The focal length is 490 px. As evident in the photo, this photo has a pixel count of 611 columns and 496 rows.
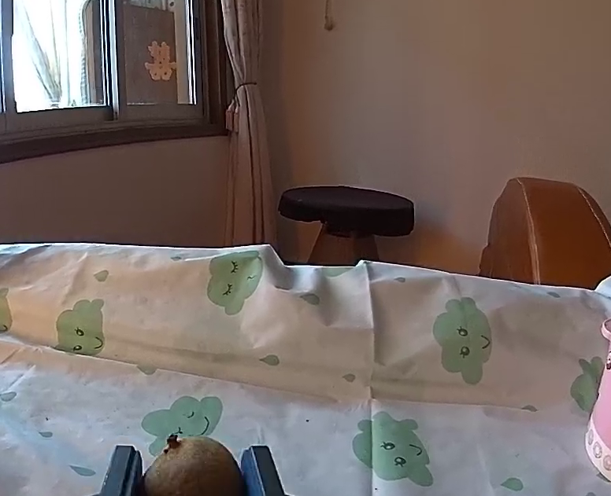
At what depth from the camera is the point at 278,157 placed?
2.546m

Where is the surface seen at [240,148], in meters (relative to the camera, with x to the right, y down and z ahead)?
(-0.297, -0.483, 2.305)

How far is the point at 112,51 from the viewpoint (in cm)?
167.1

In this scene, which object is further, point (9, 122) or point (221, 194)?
point (221, 194)

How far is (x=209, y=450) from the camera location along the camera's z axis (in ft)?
0.335

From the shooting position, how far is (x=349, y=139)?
244.6 cm

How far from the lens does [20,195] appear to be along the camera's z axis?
1.297 metres

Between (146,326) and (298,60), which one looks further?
(298,60)

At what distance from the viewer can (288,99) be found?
2512 mm

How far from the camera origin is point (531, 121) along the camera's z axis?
2.082m

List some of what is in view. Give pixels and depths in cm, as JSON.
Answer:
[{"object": "round brown fruit", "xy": [191, 494], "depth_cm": 9.2}, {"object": "dark stool", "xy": [347, 211], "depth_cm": 196.3}]

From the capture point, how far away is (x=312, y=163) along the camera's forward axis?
2.542 metres

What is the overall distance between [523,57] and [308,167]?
1.275m

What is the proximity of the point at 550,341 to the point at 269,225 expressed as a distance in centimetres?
216.0

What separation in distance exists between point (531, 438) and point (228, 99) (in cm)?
226.0

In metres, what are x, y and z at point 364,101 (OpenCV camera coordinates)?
(0.320, -0.740, 2.373)

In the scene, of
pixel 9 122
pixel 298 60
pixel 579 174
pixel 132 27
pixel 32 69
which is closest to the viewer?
pixel 9 122

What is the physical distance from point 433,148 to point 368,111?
1.211 feet
